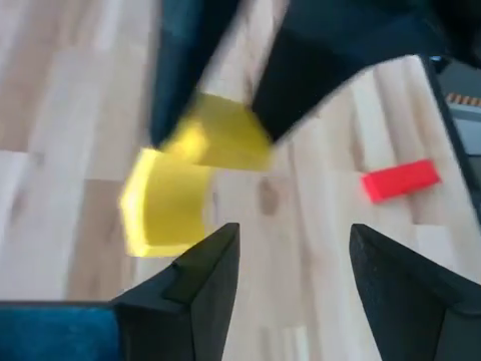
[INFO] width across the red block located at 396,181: 30 millimetres.
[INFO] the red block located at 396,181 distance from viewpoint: 340 millimetres.
